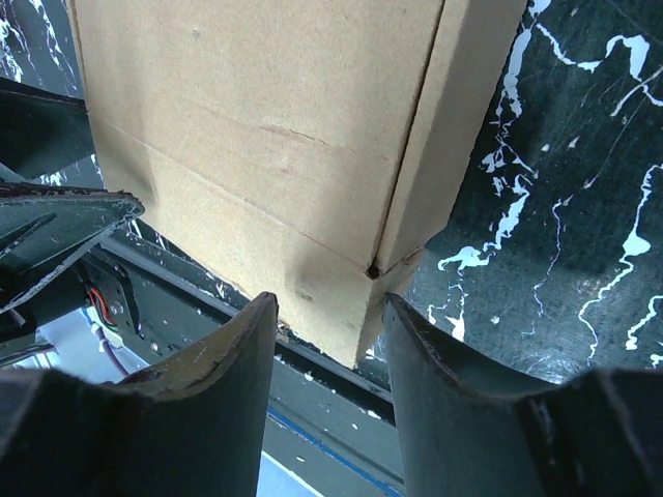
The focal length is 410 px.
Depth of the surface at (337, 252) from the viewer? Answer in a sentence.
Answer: Relative to the camera, the surface at (337, 252) sits at a depth of 5 inches.
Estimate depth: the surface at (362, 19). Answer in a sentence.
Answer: The surface at (362, 19) lies at roughly 4 inches from the camera.
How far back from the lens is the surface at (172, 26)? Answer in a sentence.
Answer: From where the picture was taken, the surface at (172, 26) is about 6 inches away.
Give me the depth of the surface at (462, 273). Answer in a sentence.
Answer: The z-distance from the camera to the surface at (462, 273) is 7 inches.
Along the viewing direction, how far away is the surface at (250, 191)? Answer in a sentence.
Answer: Seen from the camera, the surface at (250, 191) lies at a depth of 6 inches.
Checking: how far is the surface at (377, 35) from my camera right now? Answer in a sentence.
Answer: The image puts the surface at (377, 35) at a depth of 4 inches.
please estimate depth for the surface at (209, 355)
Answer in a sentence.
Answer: Looking through the camera, the surface at (209, 355) is about 3 inches away.
